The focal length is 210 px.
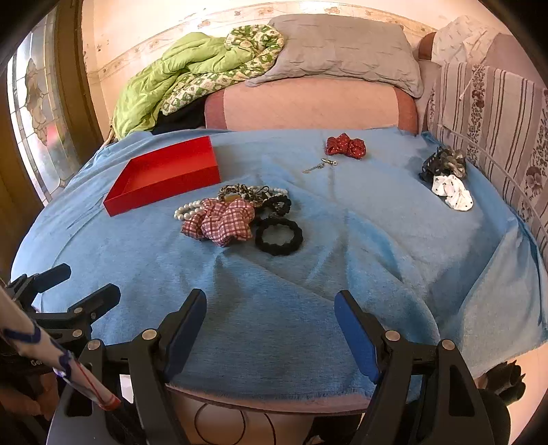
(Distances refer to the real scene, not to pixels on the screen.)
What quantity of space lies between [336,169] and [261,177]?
5.57 inches

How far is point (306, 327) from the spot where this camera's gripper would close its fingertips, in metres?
0.06

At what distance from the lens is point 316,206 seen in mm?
281

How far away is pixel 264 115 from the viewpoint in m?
0.64

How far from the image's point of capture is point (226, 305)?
18.0 centimetres

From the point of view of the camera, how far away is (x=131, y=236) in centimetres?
27.2

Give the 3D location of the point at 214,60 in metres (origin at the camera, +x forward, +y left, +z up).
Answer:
(0.558, 0.208, 0.652)

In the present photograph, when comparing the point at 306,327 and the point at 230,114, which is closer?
the point at 306,327

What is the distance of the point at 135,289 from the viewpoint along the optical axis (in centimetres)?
19.9

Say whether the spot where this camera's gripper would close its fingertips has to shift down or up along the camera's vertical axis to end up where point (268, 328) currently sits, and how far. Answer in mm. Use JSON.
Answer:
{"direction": "down", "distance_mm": 40}

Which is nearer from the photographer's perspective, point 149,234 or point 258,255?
point 258,255

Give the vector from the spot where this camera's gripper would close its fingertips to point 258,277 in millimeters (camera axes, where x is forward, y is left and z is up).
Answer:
(63, 12, -2)

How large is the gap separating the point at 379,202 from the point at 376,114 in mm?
516

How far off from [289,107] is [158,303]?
684 millimetres

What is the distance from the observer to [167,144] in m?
0.61

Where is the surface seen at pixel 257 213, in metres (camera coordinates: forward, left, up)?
(0.281, 0.017, 0.031)

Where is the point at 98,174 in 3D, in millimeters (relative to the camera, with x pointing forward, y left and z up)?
(487, 554, 200)

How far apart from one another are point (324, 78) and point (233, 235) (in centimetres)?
69.6

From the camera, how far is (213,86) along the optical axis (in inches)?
23.91

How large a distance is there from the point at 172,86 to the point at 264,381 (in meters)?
0.99

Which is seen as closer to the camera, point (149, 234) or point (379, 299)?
point (379, 299)

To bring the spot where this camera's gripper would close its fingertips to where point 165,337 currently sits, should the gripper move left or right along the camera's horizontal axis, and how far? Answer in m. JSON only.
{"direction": "left", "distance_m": 0.043}

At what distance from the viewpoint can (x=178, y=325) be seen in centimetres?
7.8

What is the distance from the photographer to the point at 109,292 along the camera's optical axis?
12.7 centimetres

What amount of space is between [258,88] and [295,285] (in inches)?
27.60

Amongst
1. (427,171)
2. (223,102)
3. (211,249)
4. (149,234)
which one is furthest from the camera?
(223,102)

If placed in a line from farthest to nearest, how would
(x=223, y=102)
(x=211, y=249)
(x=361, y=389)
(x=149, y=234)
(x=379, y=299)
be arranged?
(x=223, y=102) → (x=149, y=234) → (x=211, y=249) → (x=379, y=299) → (x=361, y=389)
